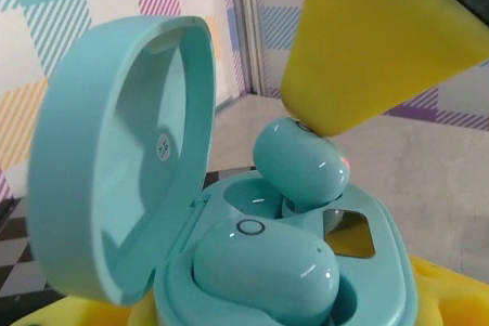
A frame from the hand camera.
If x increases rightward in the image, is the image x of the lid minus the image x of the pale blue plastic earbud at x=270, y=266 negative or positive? negative
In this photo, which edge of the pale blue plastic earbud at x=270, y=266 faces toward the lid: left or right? left
